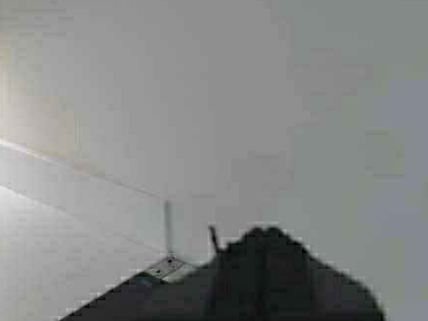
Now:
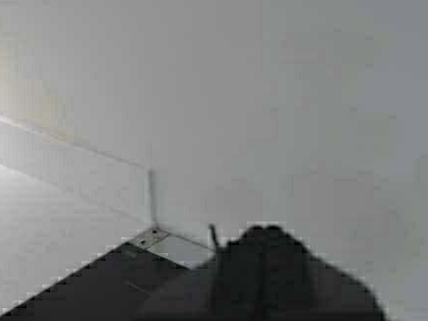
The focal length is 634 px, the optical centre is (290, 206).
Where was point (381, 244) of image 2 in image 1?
[394, 275]
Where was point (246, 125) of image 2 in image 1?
[260, 157]
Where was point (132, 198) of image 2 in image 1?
[148, 229]
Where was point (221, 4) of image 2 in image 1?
[236, 40]
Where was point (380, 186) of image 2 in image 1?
[393, 218]
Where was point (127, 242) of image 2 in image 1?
[143, 272]
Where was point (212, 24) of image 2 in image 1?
[227, 59]
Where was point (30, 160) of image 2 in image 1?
[48, 192]
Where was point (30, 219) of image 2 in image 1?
[47, 249]
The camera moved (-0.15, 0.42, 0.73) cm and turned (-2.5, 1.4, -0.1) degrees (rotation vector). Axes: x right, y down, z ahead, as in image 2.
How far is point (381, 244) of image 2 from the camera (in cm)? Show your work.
Same point in image 1: (394, 275)
Lens distortion: small
Corrected for the turn = (394, 275) rotated by (2.5, -1.4, 0.1) degrees = (378, 247)
Shift in x = 378 - 381 = -3 px, too small to triangulate
Depth by eye ~ 80.7 cm
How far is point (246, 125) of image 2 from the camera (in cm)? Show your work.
Same point in image 1: (260, 157)
Lens distortion: small
Corrected for the turn = (260, 157) rotated by (2.5, -1.4, 0.1) degrees = (244, 129)
Shift in y = 129 - 125 = 4 px, too small to triangulate
Depth by eye ~ 85.4 cm
